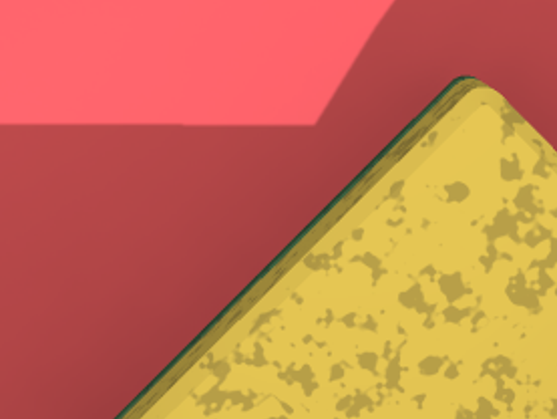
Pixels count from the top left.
**Could you estimate how far pixel (366, 31) is from the camera? Tell me briefly.**
The range from the camera to pixel (366, 31) is 180 millimetres.

**What's the camera's distance to the sponge at (413, 401)? Tell me briefly.**
The sponge at (413, 401) has a depth from the camera of 164 millimetres.

**What distance is there between the sponge at (413, 401) and pixel (143, 228)? Tell me briefly.**
The sponge at (413, 401) and pixel (143, 228) are 48 millimetres apart.

**How far does pixel (463, 63) lie from the point of view of this shot? Tell me briefly.**
The depth of pixel (463, 63) is 181 millimetres.

**does pixel (175, 381) sit further than 300 millimetres away from the lens
Answer yes or no.**
No

**What depth would a depth sensor at the camera report for pixel (234, 198)? Tell me briefly.**
In this image, the depth of pixel (234, 198) is roughly 185 millimetres.

